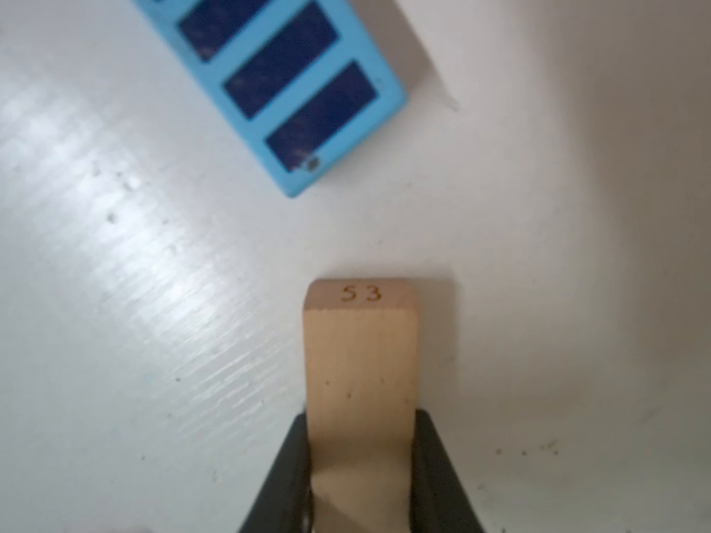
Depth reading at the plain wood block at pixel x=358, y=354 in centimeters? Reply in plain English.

7.4cm, roughly.

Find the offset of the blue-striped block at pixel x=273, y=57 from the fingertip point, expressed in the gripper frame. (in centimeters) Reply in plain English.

The blue-striped block at pixel x=273, y=57 is 1.4cm left, 8.7cm up and 0.4cm forward.

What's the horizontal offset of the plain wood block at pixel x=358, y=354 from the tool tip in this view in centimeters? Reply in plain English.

0.1cm right, more or less.

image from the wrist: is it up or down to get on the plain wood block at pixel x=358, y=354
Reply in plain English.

Direction: up.

